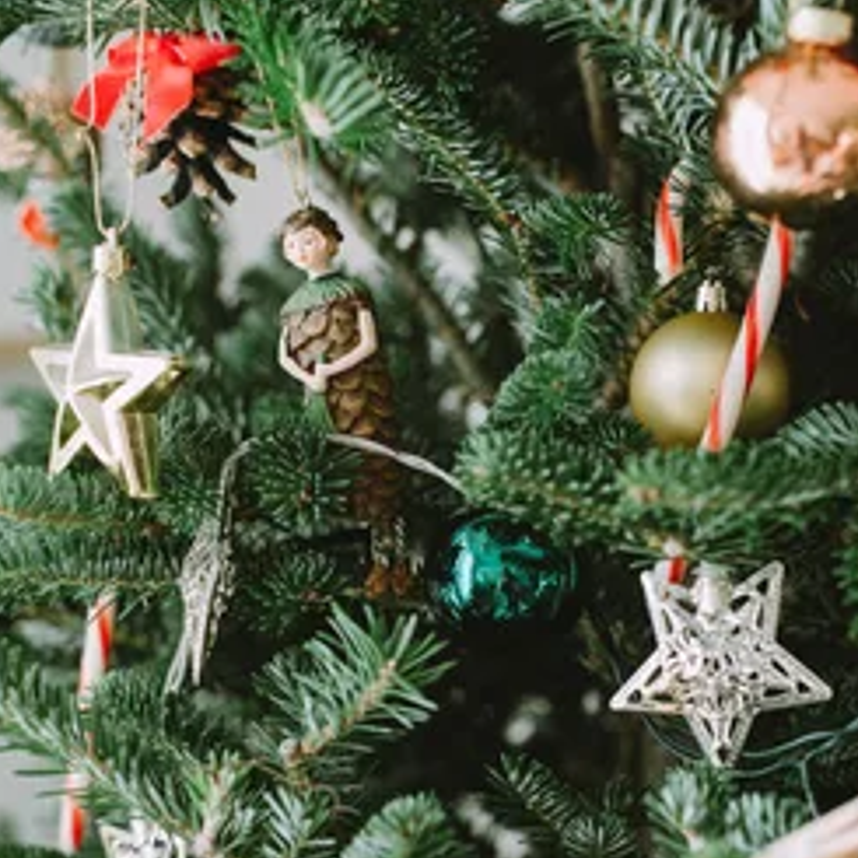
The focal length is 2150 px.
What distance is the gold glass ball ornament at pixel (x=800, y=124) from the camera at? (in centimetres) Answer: 65.6
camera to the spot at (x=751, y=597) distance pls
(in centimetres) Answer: 75.4
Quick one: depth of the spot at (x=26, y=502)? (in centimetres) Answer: 80.7
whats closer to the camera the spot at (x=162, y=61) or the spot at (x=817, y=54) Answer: spot at (x=817, y=54)
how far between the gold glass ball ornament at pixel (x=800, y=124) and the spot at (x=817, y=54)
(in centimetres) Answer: 2.3
